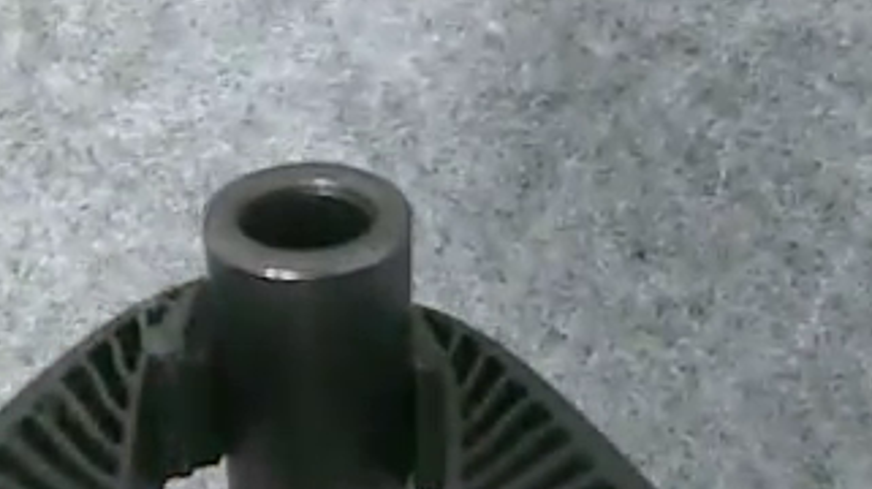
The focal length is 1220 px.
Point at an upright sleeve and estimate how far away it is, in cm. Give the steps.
Pixel: (308, 427)
Opposite edges: (212, 369), (411, 363)
Size in the image = √((411 − 212)² + (369 − 363)²) = 199 px
Real size ≈ 2.0 cm
Depth = focal length × real size / size in the image = 1220 × 2.0 / 199 = 12.3 cm
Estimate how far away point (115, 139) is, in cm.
23.2
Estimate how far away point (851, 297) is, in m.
0.204
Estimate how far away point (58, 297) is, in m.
0.225
